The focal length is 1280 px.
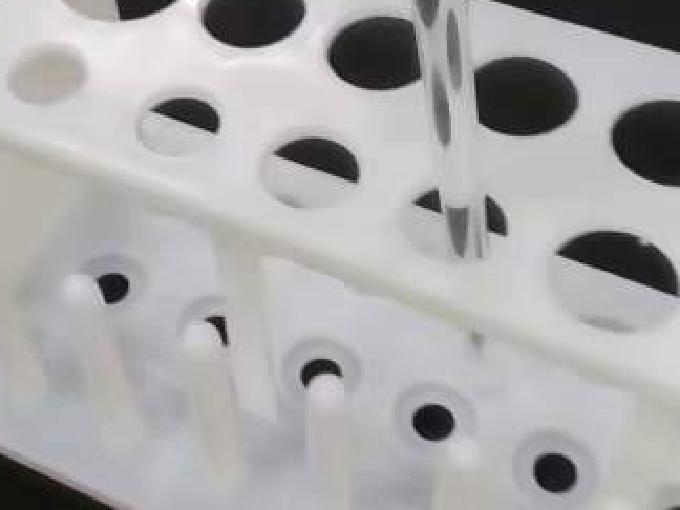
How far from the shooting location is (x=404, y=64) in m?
0.369

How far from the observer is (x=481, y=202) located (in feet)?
0.733

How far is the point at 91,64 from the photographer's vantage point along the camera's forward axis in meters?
0.254

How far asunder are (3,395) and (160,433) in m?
0.040

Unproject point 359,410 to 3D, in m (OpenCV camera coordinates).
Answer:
(0.004, 0.036, 0.306)

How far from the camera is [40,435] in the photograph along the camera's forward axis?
30.3cm

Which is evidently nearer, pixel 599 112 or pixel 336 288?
pixel 599 112

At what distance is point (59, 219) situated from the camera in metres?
0.308

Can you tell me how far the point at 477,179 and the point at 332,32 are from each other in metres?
0.054

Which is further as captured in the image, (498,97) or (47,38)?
(498,97)

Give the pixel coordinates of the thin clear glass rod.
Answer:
(443, 47)

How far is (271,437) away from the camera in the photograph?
301 millimetres

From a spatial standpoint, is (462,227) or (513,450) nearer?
(462,227)

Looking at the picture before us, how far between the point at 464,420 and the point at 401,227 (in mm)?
88

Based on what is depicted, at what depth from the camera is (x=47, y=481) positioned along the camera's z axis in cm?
30.1

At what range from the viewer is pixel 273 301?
0.322 metres

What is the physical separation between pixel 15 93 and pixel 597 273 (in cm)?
15.2

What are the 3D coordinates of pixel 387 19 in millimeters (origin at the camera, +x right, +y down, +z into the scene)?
(10, -49, 264)
